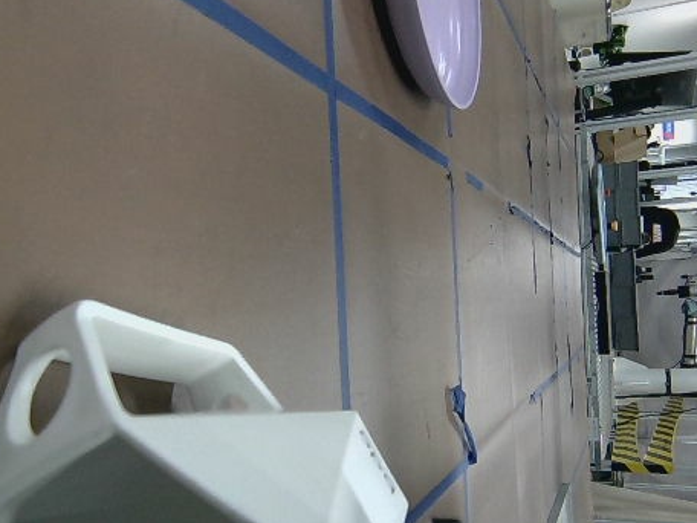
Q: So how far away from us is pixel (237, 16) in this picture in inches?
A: 10.5
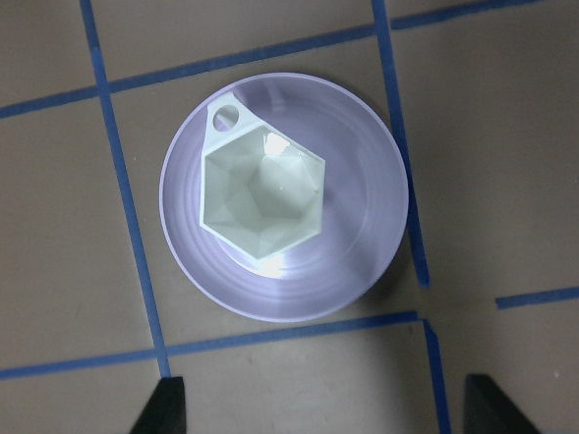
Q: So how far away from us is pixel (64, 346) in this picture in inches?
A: 16.8
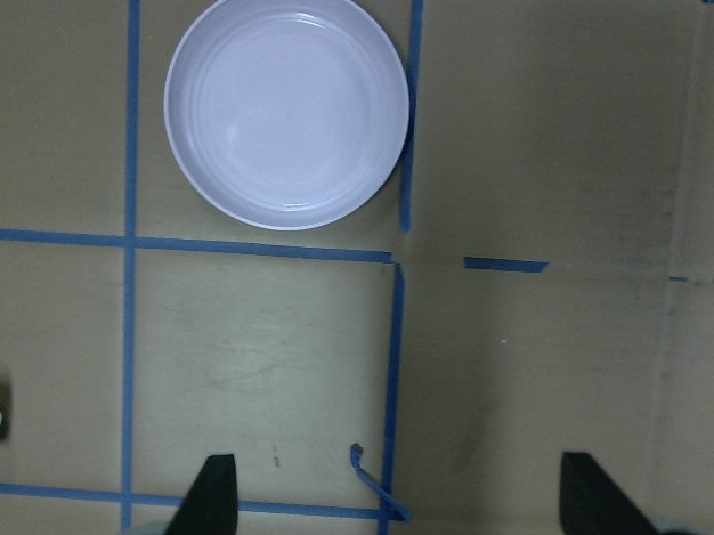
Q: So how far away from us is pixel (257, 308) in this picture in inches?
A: 18.8
